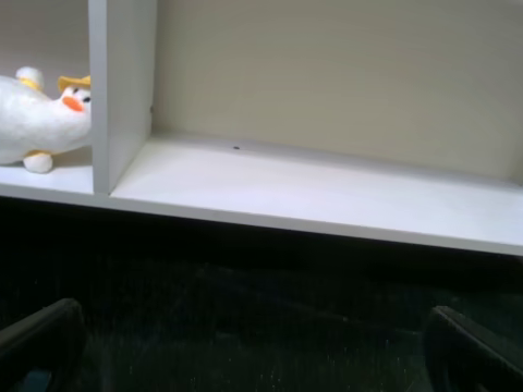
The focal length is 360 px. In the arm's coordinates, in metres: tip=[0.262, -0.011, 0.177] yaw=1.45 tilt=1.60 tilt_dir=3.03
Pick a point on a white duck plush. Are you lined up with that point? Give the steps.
White duck plush: at (20, 126)
Going straight down, the gripper lands: below the picture
Gap right in the picture ≈ -0.196 m
Gap up in the picture ≈ 0.210 m
Picture right, in the arm's axes = (cos(yaw), sin(yaw)) = (cos(1.45), sin(1.45)) = (0.121, 0.993)
Picture up, in the arm's axes = (-sin(yaw), cos(yaw)) = (-0.993, 0.121)
Move = gap right × picture right + gap up × picture up = -0.196 × (0.121, 0.993) + 0.210 × (-0.993, 0.121) = (-0.232, -0.169) m
New position = tip + move = (0.262, -0.011) + (-0.232, -0.169) = (0.030, -0.180) m
Length of the move = √((-0.232)² + (-0.169)²) = 0.287 m
Lined up (within 0.02 m)? 0.287 ≥ 0.02, so no
